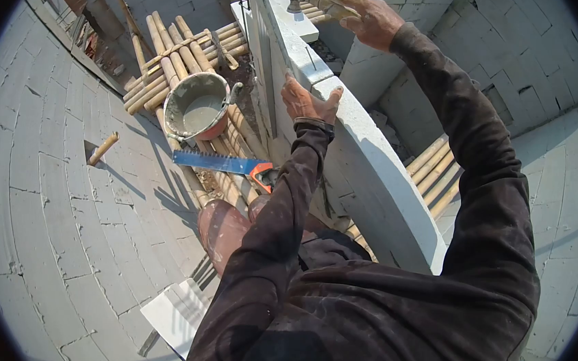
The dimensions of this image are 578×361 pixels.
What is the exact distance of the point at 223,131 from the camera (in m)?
0.90

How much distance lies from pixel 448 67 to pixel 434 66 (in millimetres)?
24

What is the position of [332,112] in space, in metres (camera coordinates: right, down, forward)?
(0.088, -0.140, 0.411)

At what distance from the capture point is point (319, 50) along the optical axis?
279.6 cm

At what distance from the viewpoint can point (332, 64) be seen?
2.96 m

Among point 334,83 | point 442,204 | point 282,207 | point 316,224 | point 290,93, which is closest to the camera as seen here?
point 282,207

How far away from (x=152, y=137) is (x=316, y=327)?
8.330 ft

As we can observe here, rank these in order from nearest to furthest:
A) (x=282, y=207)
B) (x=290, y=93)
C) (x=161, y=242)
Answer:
(x=282, y=207), (x=290, y=93), (x=161, y=242)

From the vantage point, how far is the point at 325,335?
19.5 centimetres

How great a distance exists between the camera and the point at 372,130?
0.46 metres

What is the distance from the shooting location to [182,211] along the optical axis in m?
1.86

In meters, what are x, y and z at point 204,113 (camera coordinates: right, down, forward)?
(-0.368, -0.291, 0.835)

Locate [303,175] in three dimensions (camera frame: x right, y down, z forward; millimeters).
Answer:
(27, -9, 388)

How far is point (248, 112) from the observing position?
8.866 feet

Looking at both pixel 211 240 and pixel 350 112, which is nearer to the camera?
pixel 350 112

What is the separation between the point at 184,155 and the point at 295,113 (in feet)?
2.16

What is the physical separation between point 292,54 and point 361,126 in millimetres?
259

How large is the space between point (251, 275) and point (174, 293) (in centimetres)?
67.0

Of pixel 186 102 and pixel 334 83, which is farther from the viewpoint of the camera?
pixel 186 102

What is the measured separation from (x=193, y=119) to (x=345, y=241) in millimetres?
769

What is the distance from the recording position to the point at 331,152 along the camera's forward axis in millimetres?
621

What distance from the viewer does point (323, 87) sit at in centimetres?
47.3

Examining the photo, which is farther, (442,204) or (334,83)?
(442,204)
